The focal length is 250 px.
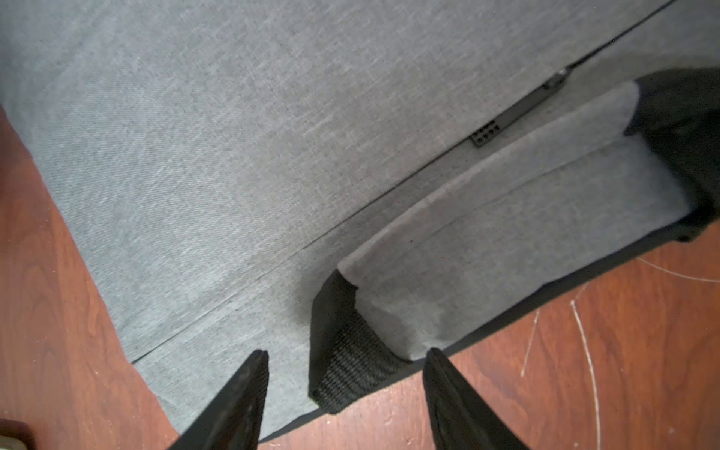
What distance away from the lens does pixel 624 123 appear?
9.8 centimetres

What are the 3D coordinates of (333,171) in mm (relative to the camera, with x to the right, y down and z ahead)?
(-9, -23, 120)

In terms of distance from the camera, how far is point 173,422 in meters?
0.169

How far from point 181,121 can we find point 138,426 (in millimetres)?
201

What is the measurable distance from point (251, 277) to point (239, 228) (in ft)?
0.079

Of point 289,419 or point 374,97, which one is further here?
point 289,419

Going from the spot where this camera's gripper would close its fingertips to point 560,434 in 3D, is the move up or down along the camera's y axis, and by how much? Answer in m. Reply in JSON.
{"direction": "down", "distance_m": 0.052}

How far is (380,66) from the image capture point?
4.40 inches

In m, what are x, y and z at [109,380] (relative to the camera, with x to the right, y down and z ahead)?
(-0.174, 0.105, 0.180)

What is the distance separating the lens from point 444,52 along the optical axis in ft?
0.352

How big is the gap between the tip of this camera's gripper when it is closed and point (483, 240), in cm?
7.9

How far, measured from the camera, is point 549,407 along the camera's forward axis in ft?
0.432

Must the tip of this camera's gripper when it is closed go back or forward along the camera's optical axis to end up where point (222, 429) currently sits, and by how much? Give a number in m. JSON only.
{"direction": "back", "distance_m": 0.038}

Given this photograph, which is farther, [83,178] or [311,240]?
[83,178]

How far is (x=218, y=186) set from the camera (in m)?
0.128

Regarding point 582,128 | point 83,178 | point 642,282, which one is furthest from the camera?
point 83,178

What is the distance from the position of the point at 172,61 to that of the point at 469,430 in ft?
0.597

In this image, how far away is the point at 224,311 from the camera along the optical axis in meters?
0.136

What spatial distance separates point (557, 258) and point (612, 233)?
0.080 feet

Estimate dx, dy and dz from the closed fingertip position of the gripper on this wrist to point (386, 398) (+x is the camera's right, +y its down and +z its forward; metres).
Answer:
(0.019, 0.044, 0.051)

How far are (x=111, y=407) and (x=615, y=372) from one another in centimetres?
31.7

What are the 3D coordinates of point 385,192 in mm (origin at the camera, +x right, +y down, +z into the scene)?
(15, -13, 118)

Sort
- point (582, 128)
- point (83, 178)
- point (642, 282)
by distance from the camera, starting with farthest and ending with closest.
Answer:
point (83, 178)
point (642, 282)
point (582, 128)

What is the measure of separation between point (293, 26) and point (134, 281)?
0.161 metres

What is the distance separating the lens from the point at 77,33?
132 mm

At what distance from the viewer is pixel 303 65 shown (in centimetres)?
11.6
